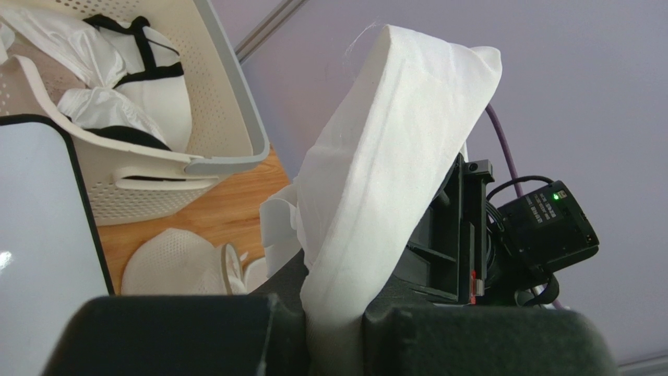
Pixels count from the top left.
Prompt: Find any laundry bag and give the pixel.
Response: <168, 262>

Prompt: Give the depth of point <443, 134> relative to the camera.
Response: Approx. 8.1 cm.

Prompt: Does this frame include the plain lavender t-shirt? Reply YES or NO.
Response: NO.

Prompt: Nearer to camera: point <104, 96>, or point <92, 165>?
Response: Point <92, 165>.

